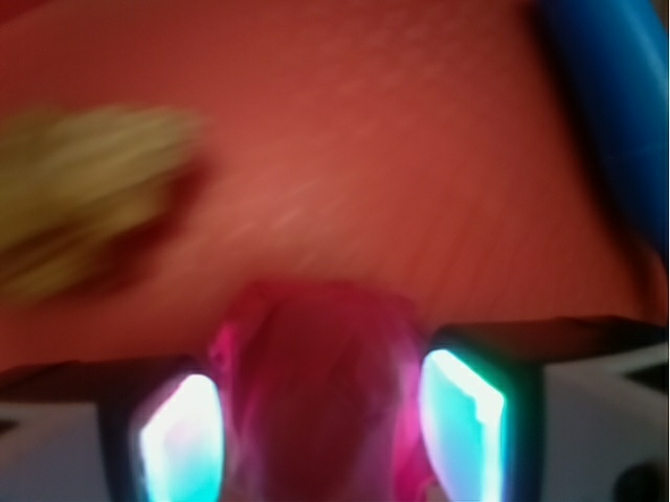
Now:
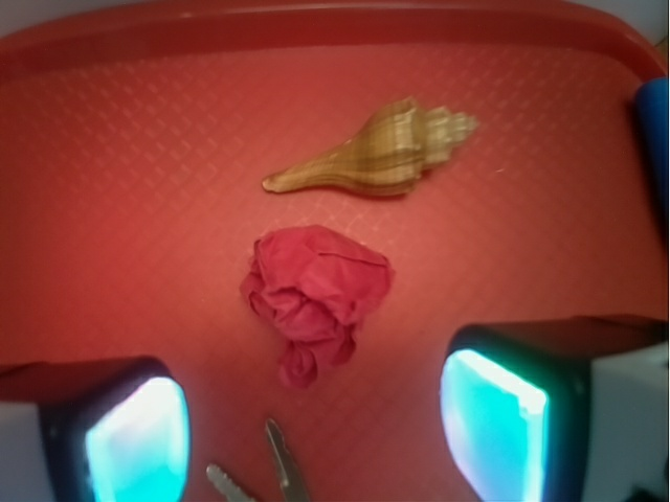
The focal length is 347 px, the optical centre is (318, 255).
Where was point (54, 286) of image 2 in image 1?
out of view
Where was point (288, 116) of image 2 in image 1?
out of view
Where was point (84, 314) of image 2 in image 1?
out of view
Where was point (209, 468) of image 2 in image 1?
out of view
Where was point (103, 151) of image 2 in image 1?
out of view
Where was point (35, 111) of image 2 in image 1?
out of view
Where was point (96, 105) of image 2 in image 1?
out of view
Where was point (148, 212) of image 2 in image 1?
out of view
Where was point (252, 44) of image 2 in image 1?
out of view
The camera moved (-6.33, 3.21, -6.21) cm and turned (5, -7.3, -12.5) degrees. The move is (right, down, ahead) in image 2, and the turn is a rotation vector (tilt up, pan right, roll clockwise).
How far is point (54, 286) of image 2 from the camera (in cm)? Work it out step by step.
Same point in image 1: out of view, so can't triangulate
Estimated depth ≈ 14.1 cm
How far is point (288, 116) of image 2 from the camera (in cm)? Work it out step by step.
Same point in image 1: out of view, so can't triangulate
Estimated depth ≈ 15.3 cm
